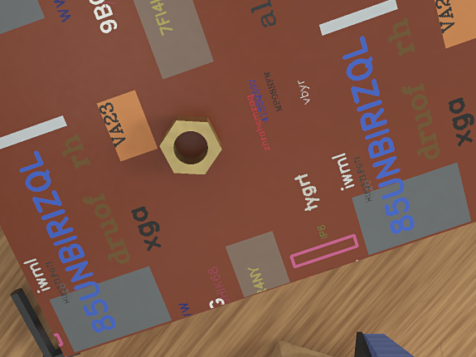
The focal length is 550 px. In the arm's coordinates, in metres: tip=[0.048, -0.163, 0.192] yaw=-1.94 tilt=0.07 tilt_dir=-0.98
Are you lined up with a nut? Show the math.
Nut: at (191, 162)
Going straight down, the gripper lands at: (181, 168)
Offset right in the image ≈ 0.004 m
Offset up in the image ≈ 0.005 m
Image right, in the arm's axes = (cos(yaw), sin(yaw)) = (cos(-1.94), sin(-1.94)) = (-0.361, -0.933)
Image up, in the arm's axes = (-sin(yaw), cos(yaw)) = (0.933, -0.361)
Move = offset right × image right + offset up × image up = 0.004 × (-0.361, -0.933) + 0.005 × (0.933, -0.361) = (0.003, -0.006) m
Goal = tip + move = (0.048, -0.163) + (0.003, -0.006) = (0.051, -0.169) m
Distance to move = √(0.003² + (-0.006)²) = 0.007 m
Lined up (within 0.02 m)? 0.007 < 0.02, so yes
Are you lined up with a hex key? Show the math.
Hex key: at (35, 325)
Going straight down, the gripper lands at: (181, 168)
Offset right in the image ≈ -0.067 m
Offset up in the image ≈ -0.079 m
Image right, in the arm's axes = (cos(yaw), sin(yaw)) = (cos(-1.94), sin(-1.94)) = (-0.361, -0.933)
Image up, in the arm's axes = (-sin(yaw), cos(yaw)) = (0.933, -0.361)
Move = offset right × image right + offset up × image up = -0.067 × (-0.361, -0.933) + (-0.079) × (0.933, -0.361) = (-0.050, 0.091) m
Goal = tip + move = (0.048, -0.163) + (-0.050, 0.091) = (-0.002, -0.072) m
Distance to move = √((-0.050)² + 0.091²) = 0.104 m
Lined up (within 0.02 m)? 0.104 ≥ 0.02, so no
